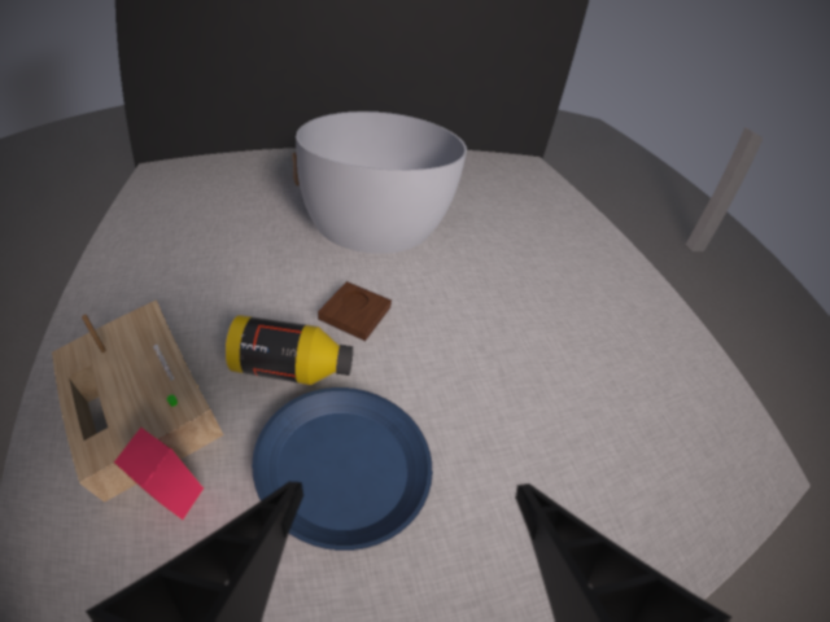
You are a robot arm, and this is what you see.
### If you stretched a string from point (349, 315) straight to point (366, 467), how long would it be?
180 millimetres.

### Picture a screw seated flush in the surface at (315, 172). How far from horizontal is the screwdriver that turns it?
2 degrees.

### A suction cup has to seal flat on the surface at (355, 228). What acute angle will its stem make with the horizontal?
14 degrees.

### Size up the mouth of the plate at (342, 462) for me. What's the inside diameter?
150 millimetres.

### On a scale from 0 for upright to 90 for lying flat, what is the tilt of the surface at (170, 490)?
0 degrees.

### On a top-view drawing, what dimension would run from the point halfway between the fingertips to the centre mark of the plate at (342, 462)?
99 millimetres.

